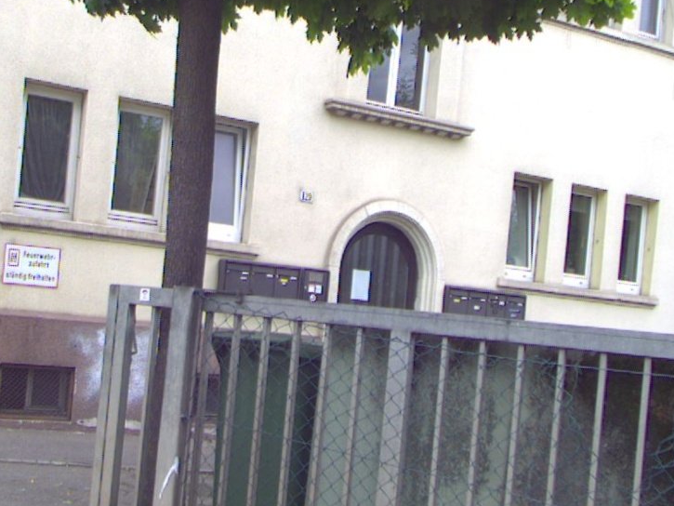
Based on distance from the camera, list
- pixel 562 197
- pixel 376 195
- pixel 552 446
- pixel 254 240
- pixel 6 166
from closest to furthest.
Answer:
pixel 552 446 → pixel 6 166 → pixel 254 240 → pixel 376 195 → pixel 562 197

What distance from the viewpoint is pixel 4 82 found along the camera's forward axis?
7650mm

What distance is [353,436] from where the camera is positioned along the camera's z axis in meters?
3.56

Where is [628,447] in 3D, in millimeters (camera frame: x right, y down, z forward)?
(1005, 656, 3285)

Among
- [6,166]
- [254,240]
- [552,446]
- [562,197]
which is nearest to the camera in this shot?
[552,446]

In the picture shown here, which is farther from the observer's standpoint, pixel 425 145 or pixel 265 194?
pixel 425 145

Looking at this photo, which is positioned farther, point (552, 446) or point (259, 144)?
point (259, 144)

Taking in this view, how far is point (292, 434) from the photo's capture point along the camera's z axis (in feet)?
12.8

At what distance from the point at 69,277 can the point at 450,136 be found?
4350 mm

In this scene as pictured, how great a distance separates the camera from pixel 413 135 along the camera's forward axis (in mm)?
9838

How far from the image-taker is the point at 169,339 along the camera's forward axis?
13.3 ft

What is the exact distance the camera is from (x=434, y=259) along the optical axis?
32.6ft

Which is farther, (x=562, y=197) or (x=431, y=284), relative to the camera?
(x=562, y=197)

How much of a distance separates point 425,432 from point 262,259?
18.1 ft

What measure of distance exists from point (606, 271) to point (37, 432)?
6907 mm

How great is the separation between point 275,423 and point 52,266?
4.57 m

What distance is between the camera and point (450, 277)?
10.1m

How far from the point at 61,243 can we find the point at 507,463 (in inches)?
216

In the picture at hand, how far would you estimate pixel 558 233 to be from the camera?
1084cm

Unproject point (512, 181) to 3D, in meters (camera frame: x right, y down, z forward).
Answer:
(1.91, -0.74, 10.49)

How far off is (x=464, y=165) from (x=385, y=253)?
160 cm

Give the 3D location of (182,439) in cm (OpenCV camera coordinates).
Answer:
(-144, 168, 837)

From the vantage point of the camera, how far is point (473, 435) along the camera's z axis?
3.47 meters
